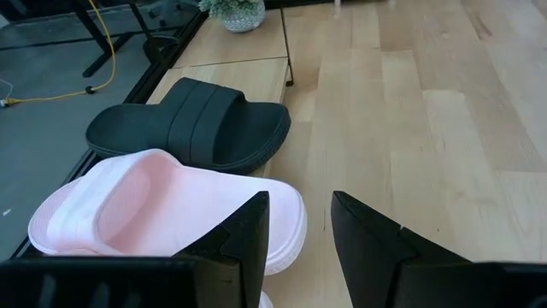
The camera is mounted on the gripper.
In which direction and by how much should the end effector translate sideways to align with the pink slides at pixel 162,201?
A) right: 11 cm
B) left: 11 cm
B) left: 11 cm
In gripper-forward terms, how far away is the pink slides at pixel 162,201 from the tips?
A) 12 cm
B) 5 cm
C) 7 cm
A) 12 cm
